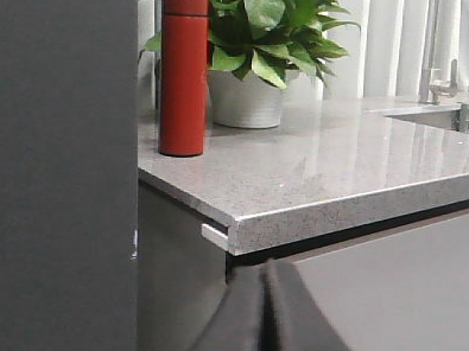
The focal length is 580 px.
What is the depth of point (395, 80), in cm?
187.7
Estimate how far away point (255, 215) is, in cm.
68.6
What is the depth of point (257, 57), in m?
1.08
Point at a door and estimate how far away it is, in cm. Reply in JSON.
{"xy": [1, 157], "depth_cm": 43.3}
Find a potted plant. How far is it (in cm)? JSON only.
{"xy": [255, 26], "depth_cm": 108.1}
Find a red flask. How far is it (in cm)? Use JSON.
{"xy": [184, 76], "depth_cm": 91.0}
